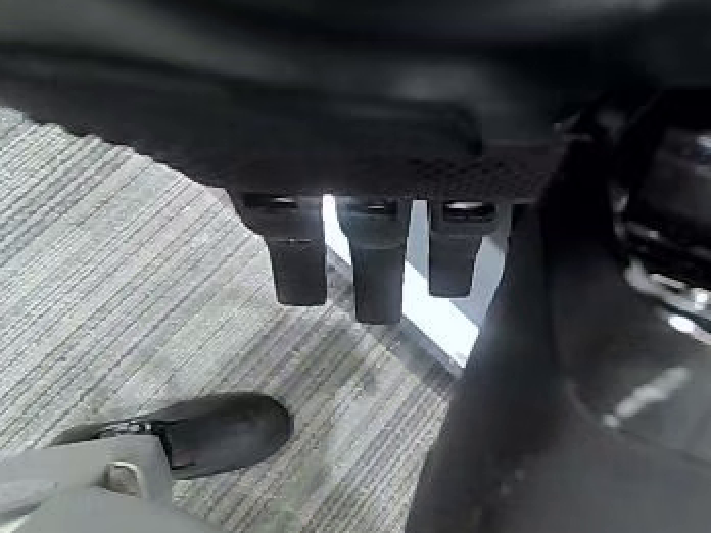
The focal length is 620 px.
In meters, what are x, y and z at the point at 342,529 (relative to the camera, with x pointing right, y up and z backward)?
(-0.014, -0.276, -0.637)

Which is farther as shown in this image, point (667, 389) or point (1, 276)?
point (1, 276)

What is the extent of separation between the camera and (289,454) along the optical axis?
0.638 meters

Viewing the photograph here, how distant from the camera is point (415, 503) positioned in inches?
4.13

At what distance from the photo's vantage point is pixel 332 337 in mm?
664

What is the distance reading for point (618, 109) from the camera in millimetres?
61

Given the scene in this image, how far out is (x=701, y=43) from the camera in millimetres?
52

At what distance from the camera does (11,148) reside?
25.15 inches

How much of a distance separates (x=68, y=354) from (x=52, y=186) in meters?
0.159

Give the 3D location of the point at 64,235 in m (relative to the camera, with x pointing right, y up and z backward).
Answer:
(-0.270, 0.026, -0.634)

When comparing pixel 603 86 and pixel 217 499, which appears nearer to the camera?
pixel 603 86

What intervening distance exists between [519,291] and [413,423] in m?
0.617

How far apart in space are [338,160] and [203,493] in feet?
1.982

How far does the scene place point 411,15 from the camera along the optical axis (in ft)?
0.180

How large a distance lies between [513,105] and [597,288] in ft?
0.072

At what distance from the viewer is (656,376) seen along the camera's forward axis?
63mm

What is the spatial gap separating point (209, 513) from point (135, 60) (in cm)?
62.5

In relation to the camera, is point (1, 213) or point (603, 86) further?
point (1, 213)

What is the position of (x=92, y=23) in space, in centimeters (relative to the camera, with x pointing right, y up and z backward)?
(-2.2, 2.1, -5.9)

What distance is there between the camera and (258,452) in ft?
2.038

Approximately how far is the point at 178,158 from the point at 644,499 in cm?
6.8
